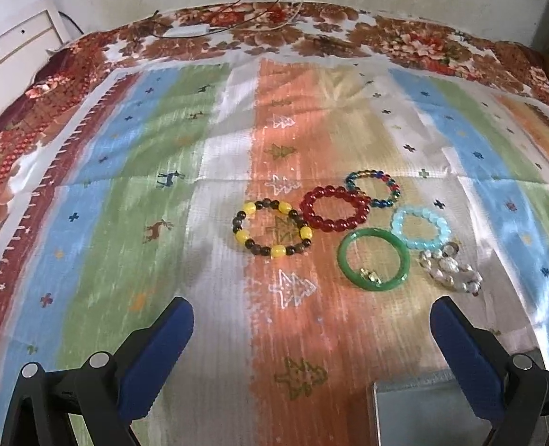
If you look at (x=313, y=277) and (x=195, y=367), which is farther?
(x=313, y=277)

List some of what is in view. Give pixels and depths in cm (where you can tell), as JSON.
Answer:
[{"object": "clear crystal bracelet", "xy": [451, 269]}, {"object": "yellow-and-dark bracelet", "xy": [271, 229]}, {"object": "green bangle", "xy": [373, 257]}, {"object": "light blue bracelet", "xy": [420, 229]}, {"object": "bed", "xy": [117, 172], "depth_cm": 36.6}]

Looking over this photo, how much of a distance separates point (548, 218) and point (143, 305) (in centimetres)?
57.2

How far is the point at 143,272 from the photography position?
268 mm

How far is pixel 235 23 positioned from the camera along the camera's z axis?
75.3cm

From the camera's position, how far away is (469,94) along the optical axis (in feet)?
1.89

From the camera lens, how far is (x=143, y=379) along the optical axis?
0.235 ft

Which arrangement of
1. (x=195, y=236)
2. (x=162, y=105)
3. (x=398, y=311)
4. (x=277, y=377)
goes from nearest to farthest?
(x=277, y=377), (x=398, y=311), (x=195, y=236), (x=162, y=105)

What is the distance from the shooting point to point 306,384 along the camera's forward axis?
20.5cm

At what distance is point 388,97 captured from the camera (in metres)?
0.51

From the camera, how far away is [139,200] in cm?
33.2

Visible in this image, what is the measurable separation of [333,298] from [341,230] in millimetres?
80

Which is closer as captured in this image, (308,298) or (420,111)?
(308,298)

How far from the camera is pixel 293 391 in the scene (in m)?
0.20

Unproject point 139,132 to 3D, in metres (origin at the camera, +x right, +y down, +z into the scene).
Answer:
(-0.227, -0.145, 0.427)

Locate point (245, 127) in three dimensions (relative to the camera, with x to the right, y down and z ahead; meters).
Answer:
(-0.047, -0.145, 0.426)

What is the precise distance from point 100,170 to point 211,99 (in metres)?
0.24

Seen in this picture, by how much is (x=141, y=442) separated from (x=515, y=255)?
446 mm
